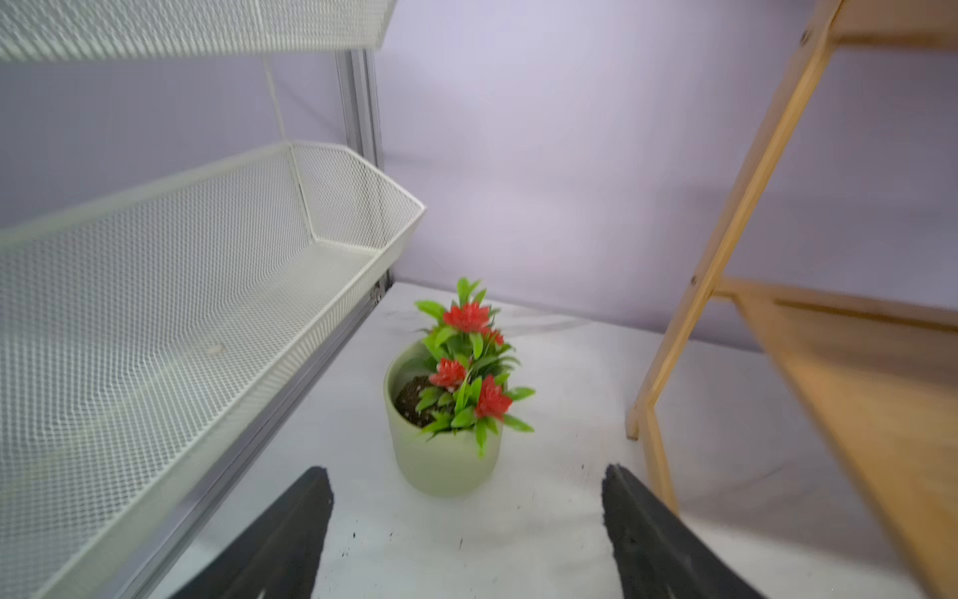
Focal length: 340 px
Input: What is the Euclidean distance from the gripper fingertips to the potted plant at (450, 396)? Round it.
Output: Roughly 15 cm.
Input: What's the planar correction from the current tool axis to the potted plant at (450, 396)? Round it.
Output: Left by 1 cm; down by 8 cm.
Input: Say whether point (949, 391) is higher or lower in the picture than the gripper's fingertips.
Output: Higher.
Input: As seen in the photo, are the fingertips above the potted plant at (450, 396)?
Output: No.
